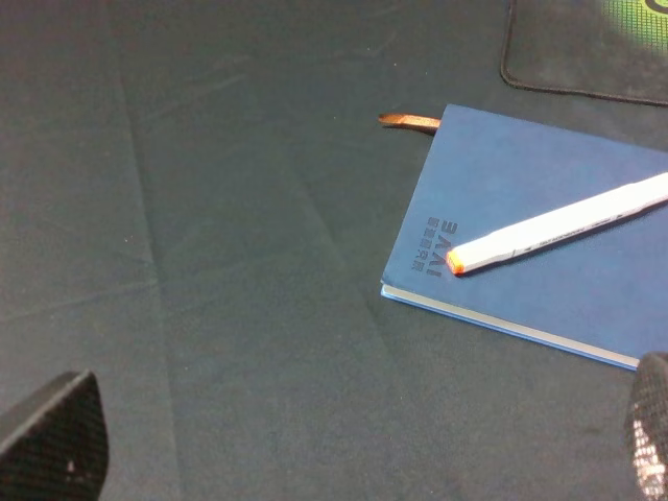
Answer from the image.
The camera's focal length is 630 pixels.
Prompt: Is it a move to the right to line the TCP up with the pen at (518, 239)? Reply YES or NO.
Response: YES

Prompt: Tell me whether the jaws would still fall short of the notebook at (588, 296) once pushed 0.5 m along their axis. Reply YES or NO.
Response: NO

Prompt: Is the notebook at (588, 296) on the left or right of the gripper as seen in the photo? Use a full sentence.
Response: To line up with the notebook at (588, 296), the gripper must shift right.

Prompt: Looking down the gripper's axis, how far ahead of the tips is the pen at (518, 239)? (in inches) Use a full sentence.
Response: The forward offset of the pen at (518, 239) from the gripper's fingertips along the gripper's pointing direction is 9.8 in.

